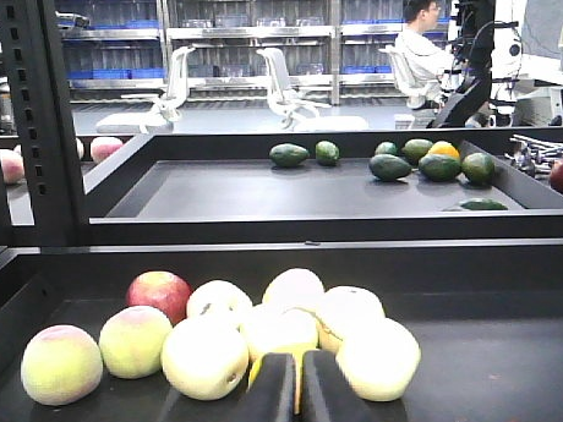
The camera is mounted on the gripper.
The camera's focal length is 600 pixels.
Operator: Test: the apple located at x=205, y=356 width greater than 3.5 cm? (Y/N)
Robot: Y
